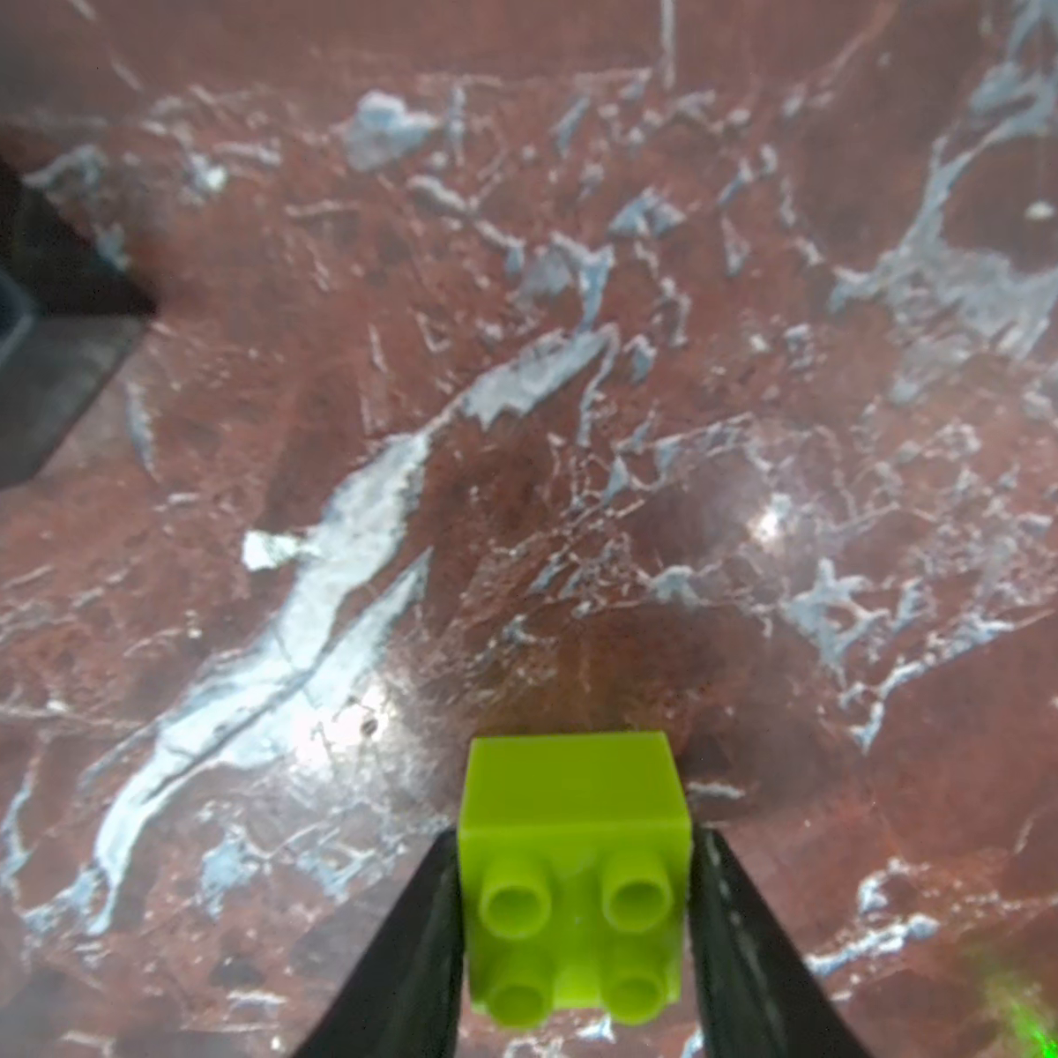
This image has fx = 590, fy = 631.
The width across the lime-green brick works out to 0.031 m.
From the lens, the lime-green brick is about 0.082 m away.
